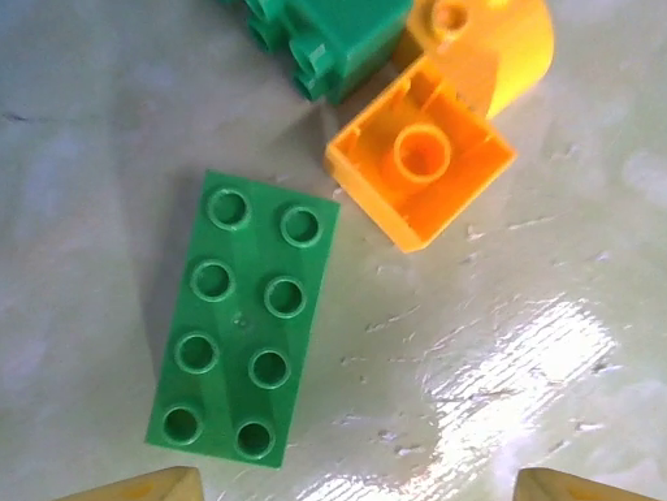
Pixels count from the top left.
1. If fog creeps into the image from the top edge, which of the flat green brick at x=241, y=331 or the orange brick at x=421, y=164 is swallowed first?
The orange brick.
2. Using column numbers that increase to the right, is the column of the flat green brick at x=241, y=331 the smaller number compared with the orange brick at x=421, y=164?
Yes.
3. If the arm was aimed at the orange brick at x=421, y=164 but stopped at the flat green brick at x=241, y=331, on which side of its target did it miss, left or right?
Left.
